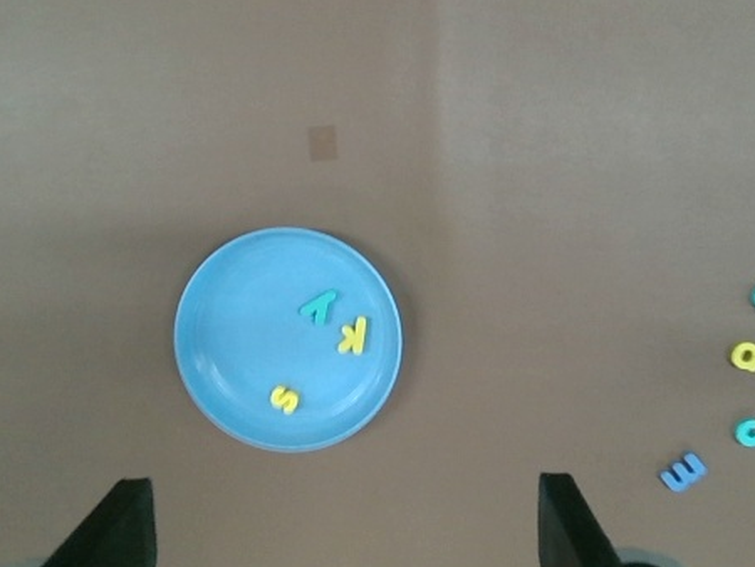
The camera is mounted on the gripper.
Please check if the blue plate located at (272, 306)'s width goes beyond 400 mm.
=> No
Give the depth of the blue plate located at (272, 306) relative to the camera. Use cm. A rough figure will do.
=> 58
